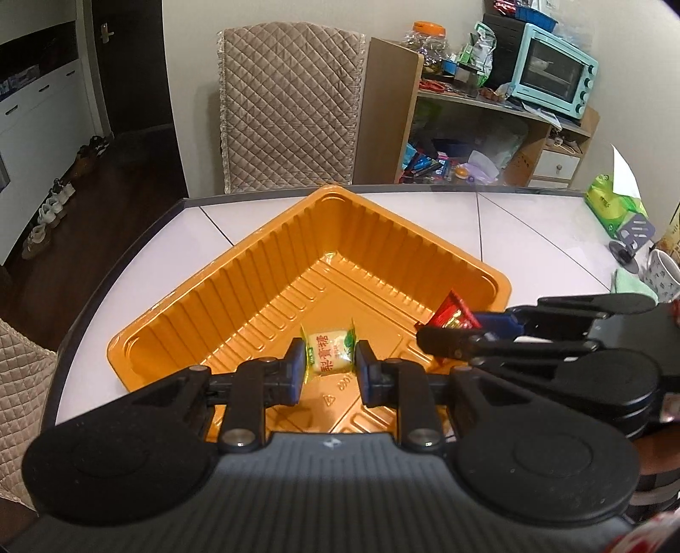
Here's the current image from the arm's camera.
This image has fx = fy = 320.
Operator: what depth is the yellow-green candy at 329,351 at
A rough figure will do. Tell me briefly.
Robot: It's roughly 16 centimetres from the lens.
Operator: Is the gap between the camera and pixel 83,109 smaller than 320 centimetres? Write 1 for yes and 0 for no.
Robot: 1
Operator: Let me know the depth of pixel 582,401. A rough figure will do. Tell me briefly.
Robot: Roughly 8 centimetres.
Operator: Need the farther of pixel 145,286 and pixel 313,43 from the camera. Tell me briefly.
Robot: Pixel 313,43, I'd say.
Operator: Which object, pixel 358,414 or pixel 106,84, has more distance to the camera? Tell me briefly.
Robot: Pixel 106,84 is deeper.
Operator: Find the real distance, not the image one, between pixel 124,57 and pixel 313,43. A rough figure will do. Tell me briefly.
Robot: Best guess: 222 centimetres.
